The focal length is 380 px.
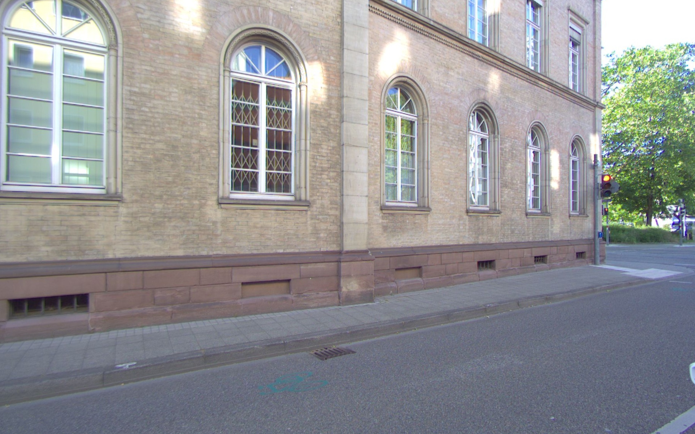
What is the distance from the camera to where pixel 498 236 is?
35.1 feet

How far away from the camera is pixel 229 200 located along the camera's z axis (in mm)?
5988

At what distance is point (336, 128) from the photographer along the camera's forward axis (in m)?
6.94

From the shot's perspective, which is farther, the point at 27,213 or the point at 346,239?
the point at 346,239

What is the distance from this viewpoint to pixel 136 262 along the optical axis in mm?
5370

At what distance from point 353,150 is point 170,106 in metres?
3.13

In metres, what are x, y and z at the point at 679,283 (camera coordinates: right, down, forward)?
(8.71, 1.66, 9.98)

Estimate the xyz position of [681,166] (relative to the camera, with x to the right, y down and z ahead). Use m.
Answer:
(29.78, -4.29, 33.81)

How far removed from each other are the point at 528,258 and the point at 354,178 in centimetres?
733

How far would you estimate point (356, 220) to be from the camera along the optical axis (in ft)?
23.0

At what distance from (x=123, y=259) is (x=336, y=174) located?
12.0ft

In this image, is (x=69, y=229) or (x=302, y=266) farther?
(x=302, y=266)

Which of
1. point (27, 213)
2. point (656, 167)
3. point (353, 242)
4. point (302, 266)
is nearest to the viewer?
point (27, 213)

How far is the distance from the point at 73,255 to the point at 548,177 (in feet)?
42.4

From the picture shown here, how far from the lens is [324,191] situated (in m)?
6.83

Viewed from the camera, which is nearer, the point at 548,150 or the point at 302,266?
the point at 302,266

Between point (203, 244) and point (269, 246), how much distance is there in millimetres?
1077

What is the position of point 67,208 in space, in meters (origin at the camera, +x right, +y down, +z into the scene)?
(-3.76, -0.11, 5.00)

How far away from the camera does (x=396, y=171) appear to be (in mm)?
8500

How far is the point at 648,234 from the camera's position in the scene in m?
31.2

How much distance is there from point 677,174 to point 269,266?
147ft

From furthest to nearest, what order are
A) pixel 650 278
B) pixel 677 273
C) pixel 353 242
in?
pixel 677 273 → pixel 650 278 → pixel 353 242

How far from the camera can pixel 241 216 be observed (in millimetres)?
6125
